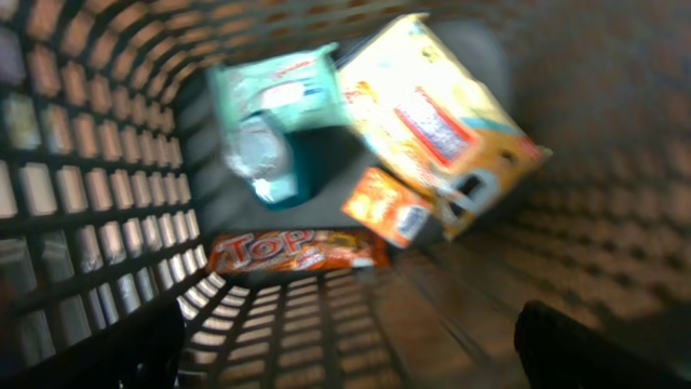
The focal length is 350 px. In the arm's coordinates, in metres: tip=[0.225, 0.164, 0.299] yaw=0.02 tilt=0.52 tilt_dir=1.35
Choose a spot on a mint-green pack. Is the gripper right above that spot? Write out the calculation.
Mint-green pack: at (284, 85)
Where the gripper would land: (312, 240)
Error right in the image: about -0.030 m
Error up in the image: about 0.149 m
Image right, in the arm's axes = (cos(yaw), sin(yaw)) = (cos(0.02), sin(0.02)) = (1.000, 0.020)
Image up, in the arm's axes = (-sin(yaw), cos(yaw)) = (-0.020, 1.000)
Move = error right * image right + error up * image up = -0.030 * (1.000, 0.020) + 0.149 * (-0.020, 1.000) = (-0.033, 0.148) m
Goal = tip + move = (0.225, 0.164) + (-0.033, 0.148) = (0.192, 0.312) m
Distance to move = sqrt((-0.033)^2 + 0.148^2) = 0.152 m
Lined up (within 0.02 m)? 0.152 >= 0.02, so no
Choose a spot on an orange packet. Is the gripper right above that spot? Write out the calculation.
Orange packet: at (384, 205)
Where the gripper would land: (312, 240)
Error right in the image: about 0.070 m
Error up in the image: about 0.035 m
Image right, in the arm's axes = (cos(yaw), sin(yaw)) = (cos(0.02), sin(0.02)) = (1.000, 0.020)
Image up, in the arm's axes = (-sin(yaw), cos(yaw)) = (-0.020, 1.000)
Move = error right * image right + error up * image up = 0.070 * (1.000, 0.020) + 0.035 * (-0.020, 1.000) = (0.069, 0.036) m
Goal = tip + move = (0.225, 0.164) + (0.069, 0.036) = (0.294, 0.200) m
Distance to move = sqrt(0.069^2 + 0.036^2) = 0.078 m
Lined up (within 0.02 m)? 0.078 >= 0.02, so no
